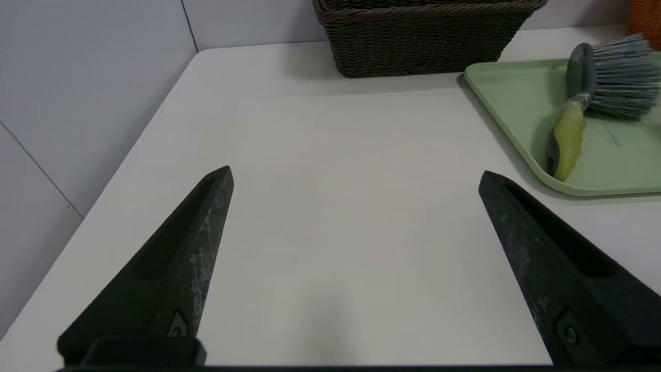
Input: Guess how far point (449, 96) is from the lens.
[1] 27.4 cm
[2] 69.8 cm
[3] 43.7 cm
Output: 3
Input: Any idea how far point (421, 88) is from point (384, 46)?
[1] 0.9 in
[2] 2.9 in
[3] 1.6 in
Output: 2
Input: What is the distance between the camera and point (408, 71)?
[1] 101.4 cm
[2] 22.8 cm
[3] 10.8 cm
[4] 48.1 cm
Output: 4
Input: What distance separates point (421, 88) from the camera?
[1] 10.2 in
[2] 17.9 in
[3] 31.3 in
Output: 2
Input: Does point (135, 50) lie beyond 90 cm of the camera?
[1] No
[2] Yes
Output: 1
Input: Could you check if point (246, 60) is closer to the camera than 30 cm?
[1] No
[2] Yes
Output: 1
